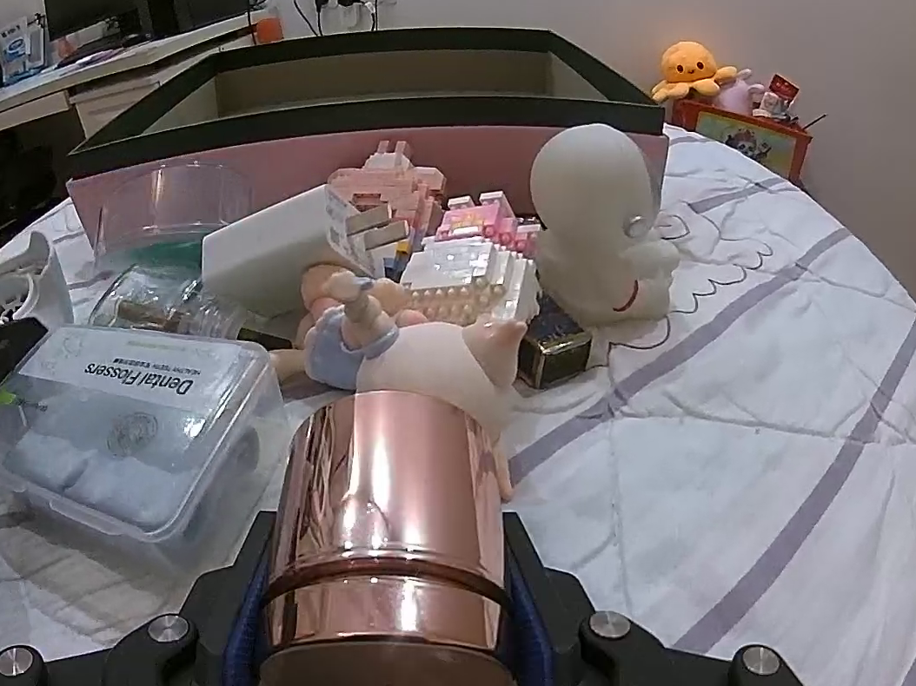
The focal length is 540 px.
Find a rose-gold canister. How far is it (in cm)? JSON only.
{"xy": [387, 567], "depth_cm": 8.0}
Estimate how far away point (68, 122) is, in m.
1.708
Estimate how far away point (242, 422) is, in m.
0.125
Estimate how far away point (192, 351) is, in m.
0.133
